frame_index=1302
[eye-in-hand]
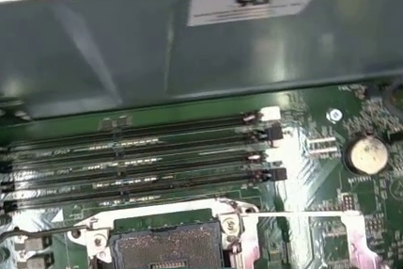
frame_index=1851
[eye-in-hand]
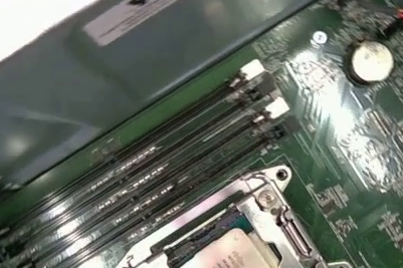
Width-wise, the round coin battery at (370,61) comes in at 2 cm.
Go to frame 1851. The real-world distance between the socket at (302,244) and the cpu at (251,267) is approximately 3 cm.
